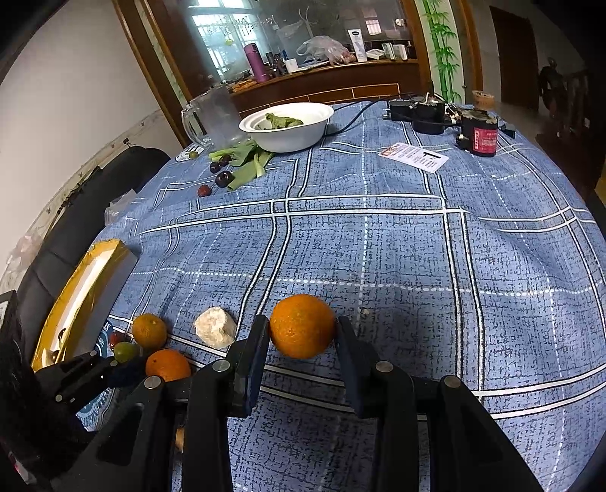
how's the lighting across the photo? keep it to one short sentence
the table is fairly well lit, while the background at the upper right is quite dark.
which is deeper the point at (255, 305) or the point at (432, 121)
The point at (432, 121).
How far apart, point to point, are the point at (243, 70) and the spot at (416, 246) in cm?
143.5 cm.
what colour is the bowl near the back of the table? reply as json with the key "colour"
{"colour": "white"}
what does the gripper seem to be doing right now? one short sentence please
it seems to be gripping or picking up an orange fruit above the table.
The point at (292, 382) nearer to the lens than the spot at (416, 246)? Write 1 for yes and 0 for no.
1
